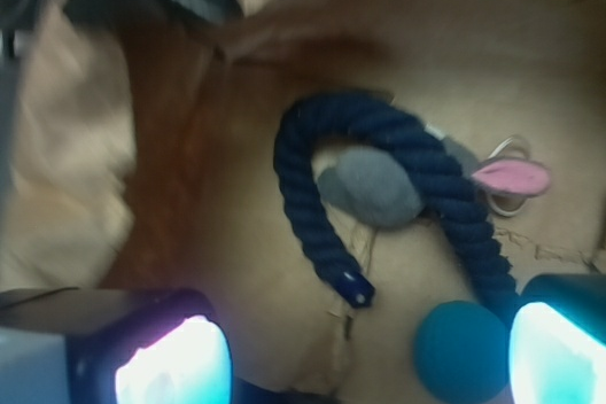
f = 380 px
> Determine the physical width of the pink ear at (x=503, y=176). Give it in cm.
1.3 cm
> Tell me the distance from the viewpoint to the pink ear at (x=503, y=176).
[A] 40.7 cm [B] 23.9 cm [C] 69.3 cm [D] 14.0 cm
[D] 14.0 cm
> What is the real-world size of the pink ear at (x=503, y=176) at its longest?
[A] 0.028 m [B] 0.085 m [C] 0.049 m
[A] 0.028 m
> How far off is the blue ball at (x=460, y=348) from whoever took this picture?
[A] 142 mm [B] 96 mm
[A] 142 mm
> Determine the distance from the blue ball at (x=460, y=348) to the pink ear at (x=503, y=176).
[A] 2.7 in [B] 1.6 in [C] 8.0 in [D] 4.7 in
[A] 2.7 in
